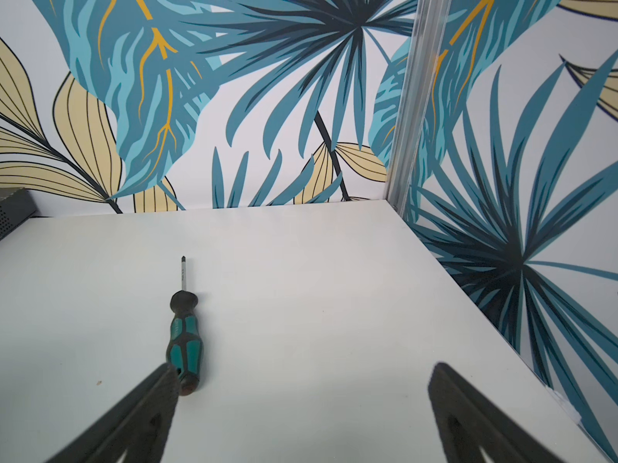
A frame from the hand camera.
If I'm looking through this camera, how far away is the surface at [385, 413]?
about 21.2 centimeters

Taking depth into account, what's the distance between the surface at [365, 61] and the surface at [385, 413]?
about 45.5 centimeters

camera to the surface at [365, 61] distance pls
about 43.0 centimeters

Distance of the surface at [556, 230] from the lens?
about 26.0 centimeters

